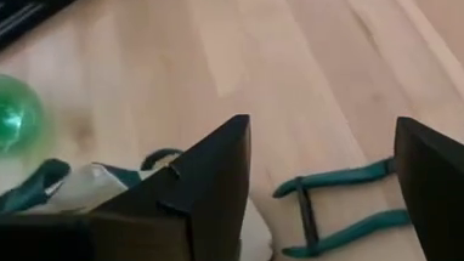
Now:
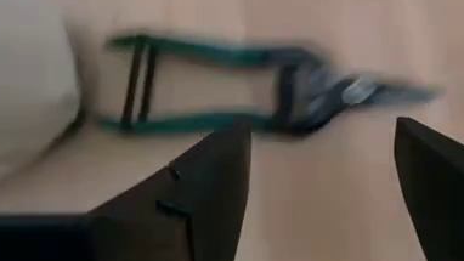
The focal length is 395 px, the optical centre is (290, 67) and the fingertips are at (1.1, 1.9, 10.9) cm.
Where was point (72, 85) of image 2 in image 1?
[267, 232]
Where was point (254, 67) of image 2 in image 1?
[380, 176]
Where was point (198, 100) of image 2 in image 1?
[350, 215]
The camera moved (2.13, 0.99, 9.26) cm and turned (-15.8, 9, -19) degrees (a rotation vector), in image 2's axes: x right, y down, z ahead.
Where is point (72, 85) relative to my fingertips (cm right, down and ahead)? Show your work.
Match in image 1: (267, 232)
Lens distortion: small
With the camera's turn undone = (267, 232) rotated by (15.8, -9, 19) degrees = (175, 94)
Disparity in x = 175 - 72 = 103 px
Pixels from centre = 175 - 290 = -115 px
Depth = (focal length · move right - pixels from centre · move ahead) / disparity = (395 · 2.13 - (-115) · 9.26) / 103 = (841.35 - (-1064.9)) / 103 = 1906.25 / 103 = 18.5 cm
Right of the camera ≈ -10.4 cm
Down from the camera ≈ 0.9 cm
Offset = (right, down, depth) - fingertips = (-10.4, 0.9, 18.5) - (1.1, 1.9, 10.9) = (-11.5, -1.0, 7.6) cm
Between the fingers? no
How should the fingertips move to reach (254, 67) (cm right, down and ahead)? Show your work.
Match in image 1: (380, 176)
Lens distortion: small
With the camera's turn undone = (380, 176) rotated by (15.8, -9, 19) degrees = (294, 77)
Disparity in x = 294 - 254 = 40 px
Pixels from centre = 294 - 290 = 4 px
Depth = (focal length · move right - pixels from centre · move ahead) / disparity = (395 · 2.13 - 4 · 9.26) / 40 = (841.35 - 37.04) / 40 = 804.31 / 40 = 20.1 cm
Right of the camera = (x - centre x) · depth / focal length = (254 - 290) · 20.1 / 395 = -1.8 cm
Down from the camera = (y - centre y) · depth / focal length = (67 - 67) · 20.1 / 395 = 0.0 cm
Offset = (right, down, depth) - fingertips = (-1.8, 0.0, 20.1) - (1.1, 1.9, 10.9) = (-2.9, -1.9, 9.2) cm
Between the fingers? no
